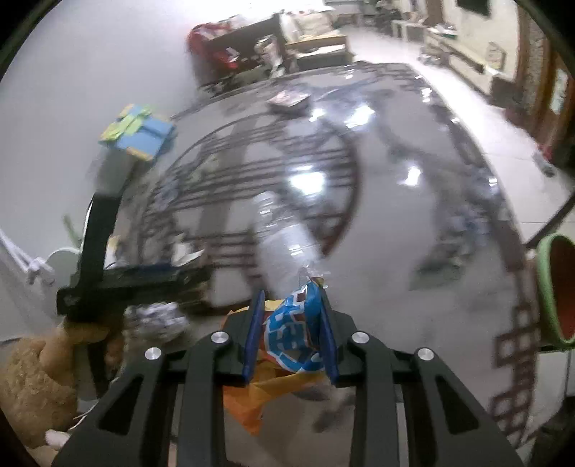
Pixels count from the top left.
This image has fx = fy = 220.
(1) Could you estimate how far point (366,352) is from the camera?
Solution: 6.8 cm.
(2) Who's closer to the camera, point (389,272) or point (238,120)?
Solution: Point (389,272).
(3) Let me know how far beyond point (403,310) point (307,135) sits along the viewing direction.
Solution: 15.9 cm.
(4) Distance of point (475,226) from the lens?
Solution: 20.1 cm.
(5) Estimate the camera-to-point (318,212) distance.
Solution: 27.5 cm.
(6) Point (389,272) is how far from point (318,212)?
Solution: 11.5 cm.
